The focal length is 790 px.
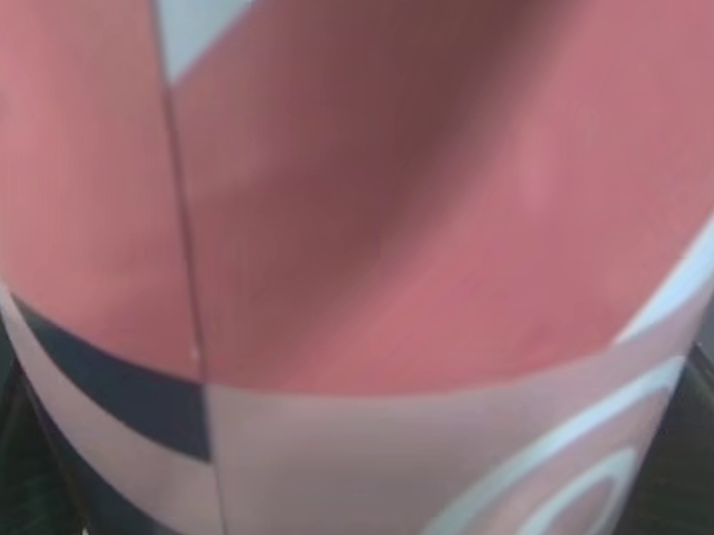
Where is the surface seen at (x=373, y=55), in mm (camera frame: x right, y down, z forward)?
(1, -11, 42)

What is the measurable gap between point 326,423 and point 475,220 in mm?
18

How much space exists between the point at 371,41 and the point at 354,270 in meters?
0.014

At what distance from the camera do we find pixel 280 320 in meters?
0.051

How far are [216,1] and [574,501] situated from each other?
4.6 cm

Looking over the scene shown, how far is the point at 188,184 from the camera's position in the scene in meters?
0.046

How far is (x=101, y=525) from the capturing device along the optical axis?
64 mm

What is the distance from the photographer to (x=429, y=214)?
0.048 meters

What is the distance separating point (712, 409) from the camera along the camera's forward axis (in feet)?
0.217

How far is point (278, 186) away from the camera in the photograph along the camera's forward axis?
0.046m

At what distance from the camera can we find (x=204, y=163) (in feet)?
0.150

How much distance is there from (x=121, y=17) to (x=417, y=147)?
0.018 meters

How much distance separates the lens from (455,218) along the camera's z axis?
4.9 cm

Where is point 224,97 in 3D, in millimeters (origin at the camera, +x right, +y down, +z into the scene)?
(-7, -9, 43)

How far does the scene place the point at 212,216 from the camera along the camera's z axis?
1.87 inches

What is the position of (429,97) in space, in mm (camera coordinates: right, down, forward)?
(4, -9, 44)
